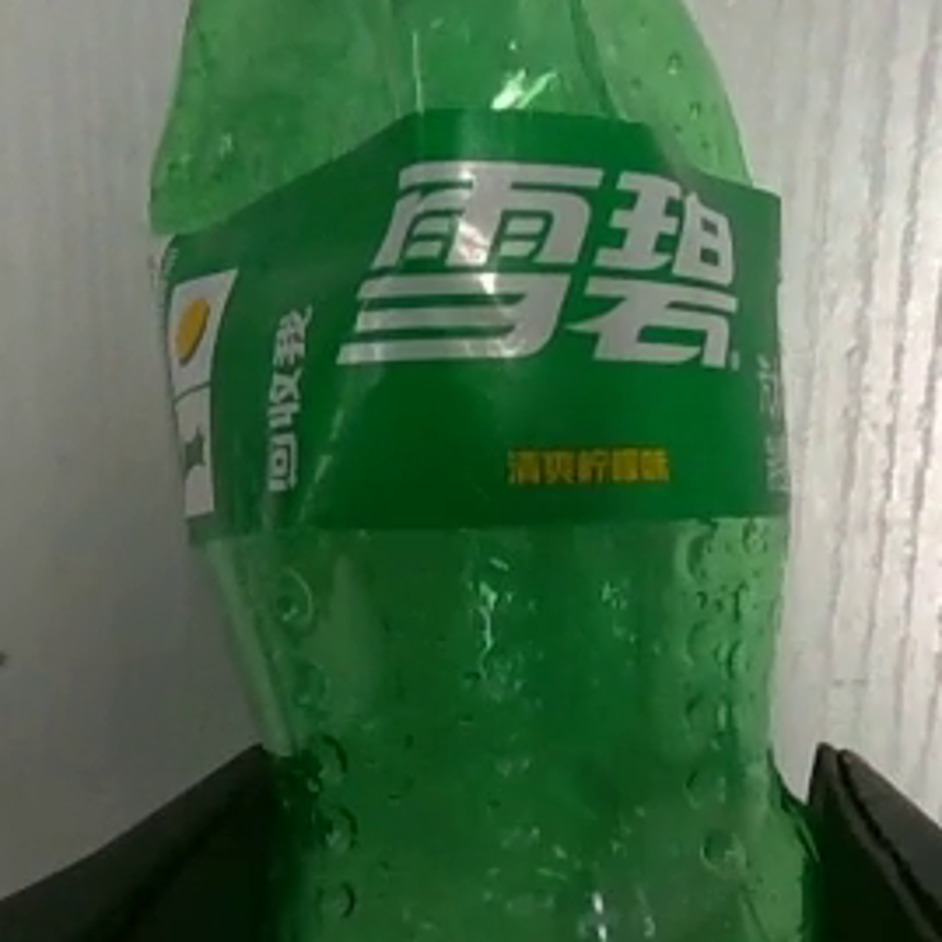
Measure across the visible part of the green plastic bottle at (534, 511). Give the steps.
True span ≈ 5.4 cm
Opposite edges: (194, 531), (785, 498)
Span in pixels = √((785 − 194)² + (531 − 498)²) = 592 px
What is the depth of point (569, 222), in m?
0.111
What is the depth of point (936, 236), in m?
0.166
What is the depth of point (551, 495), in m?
0.112
